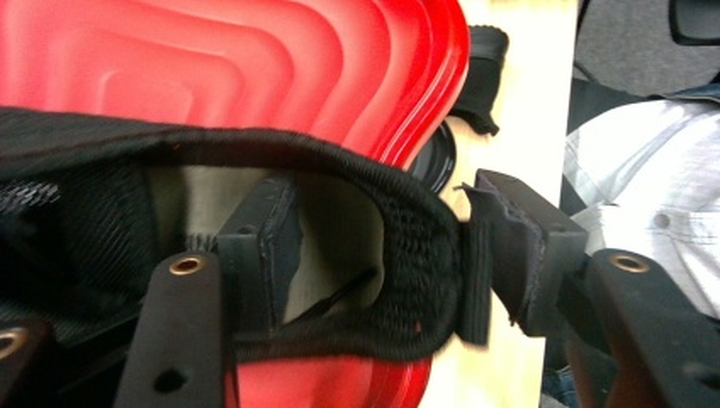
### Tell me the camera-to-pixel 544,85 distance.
49 centimetres

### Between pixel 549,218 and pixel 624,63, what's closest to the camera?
pixel 549,218

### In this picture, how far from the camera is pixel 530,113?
49 centimetres

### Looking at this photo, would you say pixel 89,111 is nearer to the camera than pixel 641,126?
yes

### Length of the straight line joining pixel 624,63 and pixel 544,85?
92 centimetres

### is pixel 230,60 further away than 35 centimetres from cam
no

